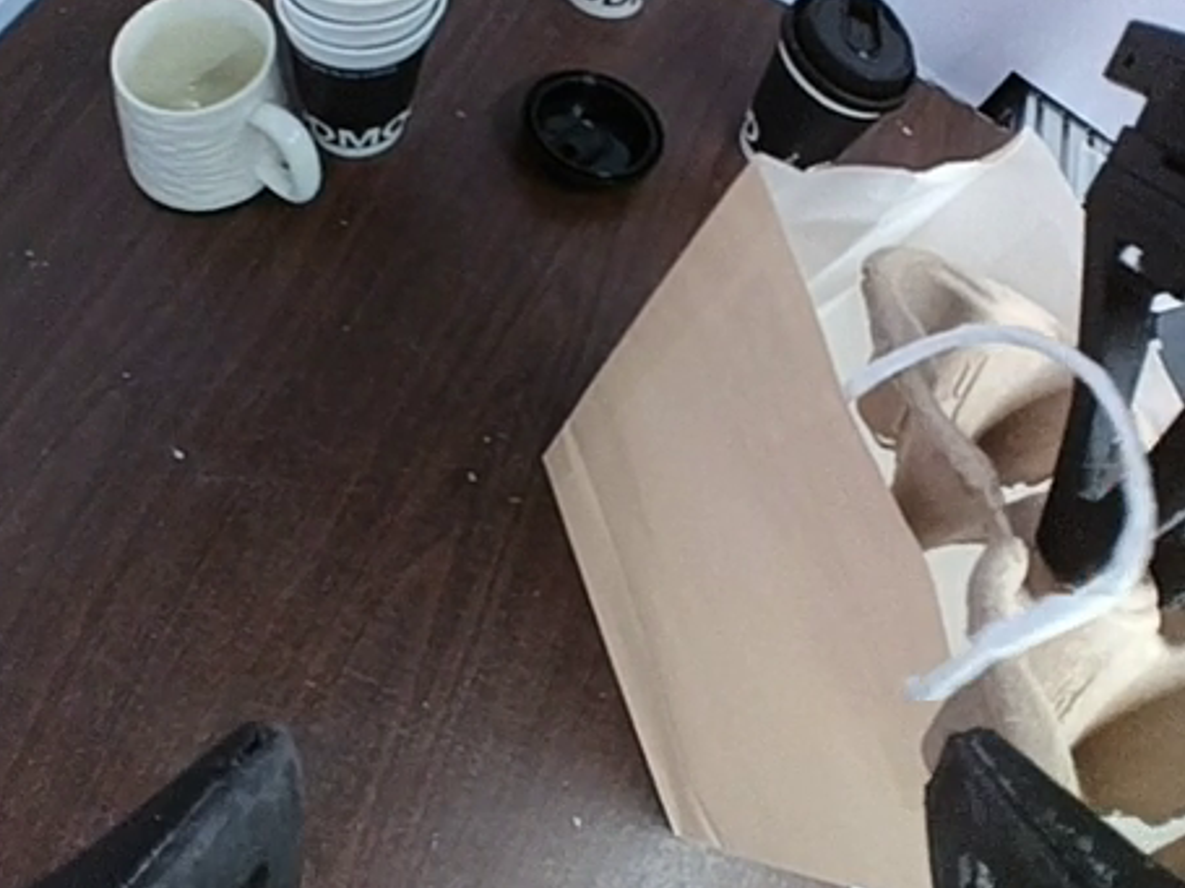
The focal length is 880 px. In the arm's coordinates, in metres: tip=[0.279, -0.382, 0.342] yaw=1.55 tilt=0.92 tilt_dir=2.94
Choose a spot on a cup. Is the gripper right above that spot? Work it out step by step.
Cup: pixel (212, 136)
Spot straight below the gripper: (454, 754)
Gap right in the picture: about -0.152 m
Gap up in the picture: about 0.278 m
Picture right, in the arm's axes = (cos(yaw), sin(yaw)) = (cos(1.55), sin(1.55)) = (0.021, 1.000)
Picture up, in the arm's axes = (-sin(yaw), cos(yaw)) = (-1.000, 0.021)
Move = gap right * picture right + gap up * picture up = -0.152 * (0.021, 1.000) + 0.278 * (-1.000, 0.021) = (-0.281, -0.146) m
New position = tip + move = (0.279, -0.382) + (-0.281, -0.146) = (-0.002, -0.528) m
Distance to move = sqrt((-0.281)^2 + (-0.146)^2) = 0.317 m
Lined up (within 0.02 m)? 0.317 >= 0.02, so no
